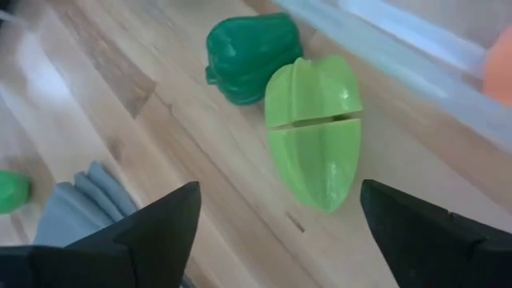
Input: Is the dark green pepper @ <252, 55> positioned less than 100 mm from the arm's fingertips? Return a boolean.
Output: True
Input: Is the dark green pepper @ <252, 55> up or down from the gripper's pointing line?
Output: Up
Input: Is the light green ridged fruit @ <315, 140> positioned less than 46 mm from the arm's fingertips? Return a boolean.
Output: True
